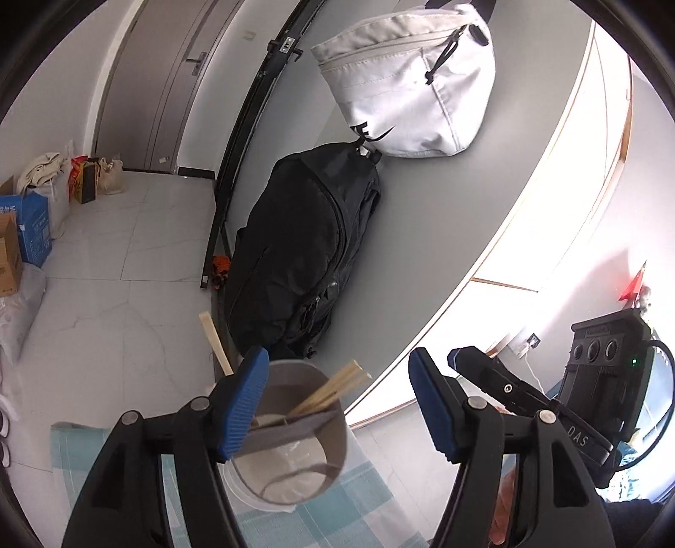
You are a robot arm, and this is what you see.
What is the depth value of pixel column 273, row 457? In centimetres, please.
20.0 cm
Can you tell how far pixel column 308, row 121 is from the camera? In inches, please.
25.6 in
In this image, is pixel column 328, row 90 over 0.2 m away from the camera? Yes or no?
Yes
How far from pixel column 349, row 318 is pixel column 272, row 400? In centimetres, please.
28.7 cm
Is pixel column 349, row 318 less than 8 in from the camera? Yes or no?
No
